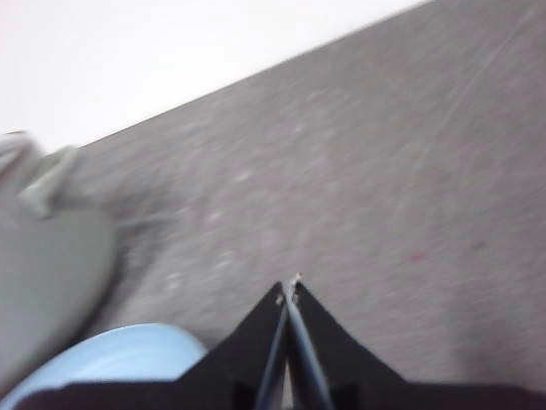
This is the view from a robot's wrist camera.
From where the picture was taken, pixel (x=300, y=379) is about 10.1 centimeters away.
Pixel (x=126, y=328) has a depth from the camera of 32.5 centimeters.
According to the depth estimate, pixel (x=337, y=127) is 47.2 centimeters from the camera.
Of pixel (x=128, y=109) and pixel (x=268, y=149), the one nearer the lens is pixel (x=268, y=149).
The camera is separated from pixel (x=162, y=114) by 81.0 centimeters.
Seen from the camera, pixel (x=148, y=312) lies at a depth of 37.0 centimeters.
